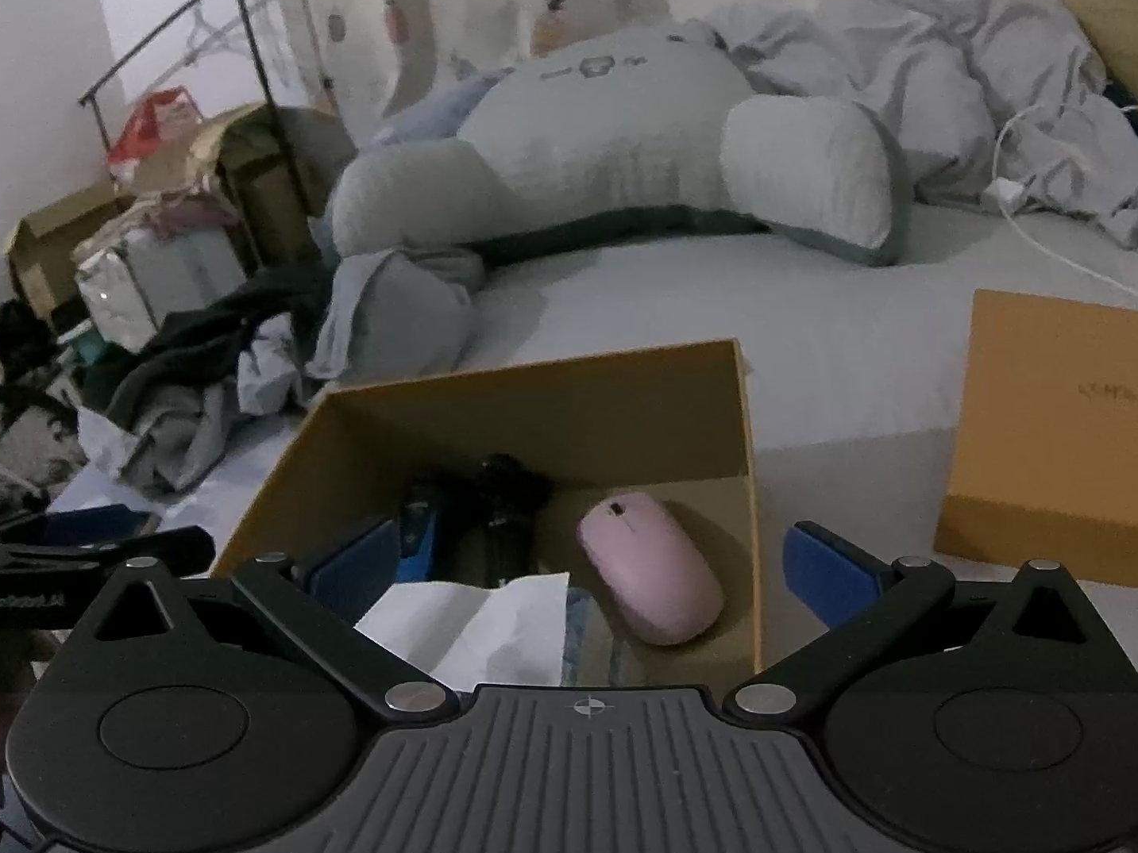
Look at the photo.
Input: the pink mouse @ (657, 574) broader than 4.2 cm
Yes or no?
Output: yes
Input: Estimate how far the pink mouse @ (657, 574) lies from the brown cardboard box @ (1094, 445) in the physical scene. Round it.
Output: I'd say 28 cm.
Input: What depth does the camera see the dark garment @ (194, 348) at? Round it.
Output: I'd say 64 cm.
